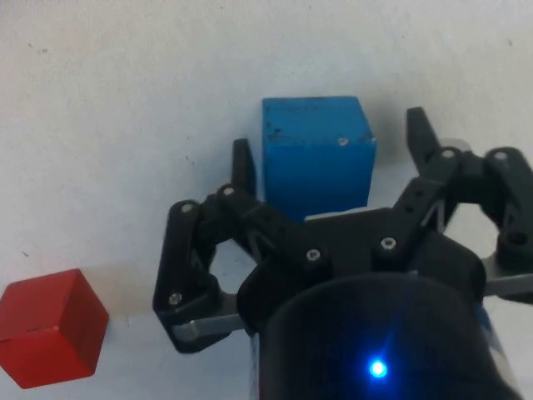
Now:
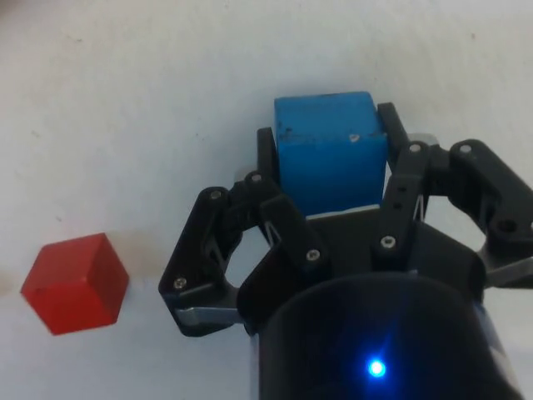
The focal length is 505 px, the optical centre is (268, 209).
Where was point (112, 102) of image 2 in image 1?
[85, 121]
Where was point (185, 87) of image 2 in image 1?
[172, 104]
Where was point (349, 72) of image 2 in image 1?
[366, 85]
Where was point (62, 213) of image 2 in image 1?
[28, 248]
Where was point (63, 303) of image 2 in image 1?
[33, 355]
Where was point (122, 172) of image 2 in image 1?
[99, 201]
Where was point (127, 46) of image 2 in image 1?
[102, 56]
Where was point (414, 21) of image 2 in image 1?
[444, 24]
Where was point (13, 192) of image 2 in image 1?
out of view
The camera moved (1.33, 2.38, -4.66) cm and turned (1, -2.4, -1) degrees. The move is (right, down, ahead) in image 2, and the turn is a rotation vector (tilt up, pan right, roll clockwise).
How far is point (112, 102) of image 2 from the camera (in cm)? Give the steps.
In image 1: (85, 121)
Lens distortion: small
Corrected for the turn = (85, 121) rotated by (-1, 2.4, 1) degrees = (111, 128)
Parallax in y = 128 - 102 = 26 px
Pixels from centre = 128 - 209 = -81 px
Depth = (focal length * move down - pixels from centre * move ahead) / parallax = (505 * 2.38 - (-81) * (-4.66)) / 26 = (1201.9 - 377.46) / 26 = 824.44 / 26 = 31.7 cm
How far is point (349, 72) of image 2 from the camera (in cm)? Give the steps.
In image 1: (366, 85)
Lens distortion: small
Corrected for the turn = (366, 85) rotated by (-1, 2.4, 1) degrees = (390, 95)
Parallax in x = 390 - 349 = 41 px
Pixels from centre = 390 - 268 = 122 px
Depth = (focal length * move right - pixels from centre * move ahead) / parallax = (505 * 1.33 - 122 * (-4.66)) / 41 = (671.65 - (-568.52)) / 41 = 1240.17 / 41 = 30.2 cm
